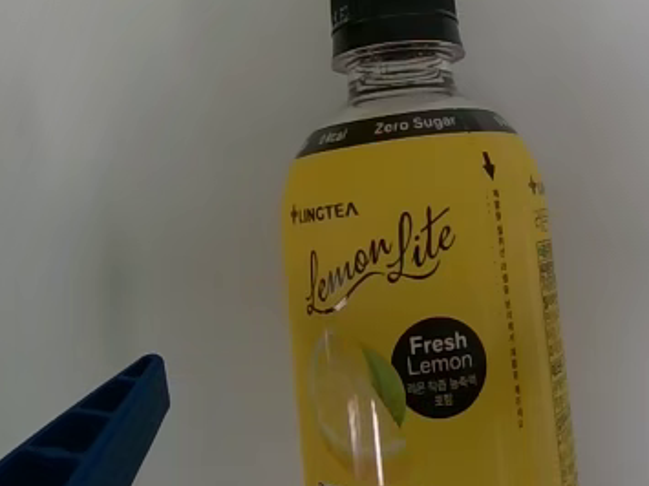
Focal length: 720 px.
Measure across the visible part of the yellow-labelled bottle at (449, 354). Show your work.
True size ≈ 6.0 cm
Edges: (295, 370), (562, 344)
Size in the image = √((562 − 295)² + (370 − 344)²) = 268 px
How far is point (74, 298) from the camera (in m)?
0.203
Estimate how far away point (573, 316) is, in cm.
20.6
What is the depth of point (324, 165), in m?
0.153
